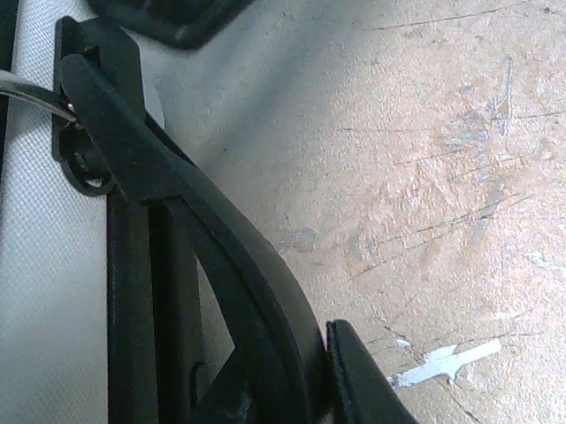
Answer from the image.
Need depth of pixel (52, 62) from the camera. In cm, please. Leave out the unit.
10.8

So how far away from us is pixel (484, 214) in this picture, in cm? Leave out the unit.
14.5

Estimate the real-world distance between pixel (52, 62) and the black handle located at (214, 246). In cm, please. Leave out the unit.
6.6

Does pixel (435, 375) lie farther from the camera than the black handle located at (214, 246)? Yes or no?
yes

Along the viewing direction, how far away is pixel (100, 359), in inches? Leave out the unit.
4.1

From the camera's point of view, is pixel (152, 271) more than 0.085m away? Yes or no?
yes

